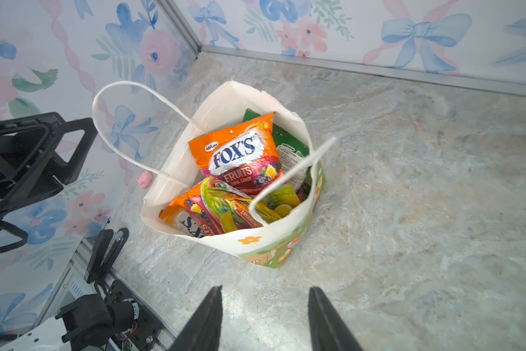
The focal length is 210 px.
In which lateral direction, left or right, does the glossy snacks at pixel column 238, row 152 sit relative to the gripper? Answer in a sentence.

Pretty sure it's left.

How much approach distance remains between the fingertips and the glossy snacks at pixel column 238, row 152? Tell me briefly.

197 mm.

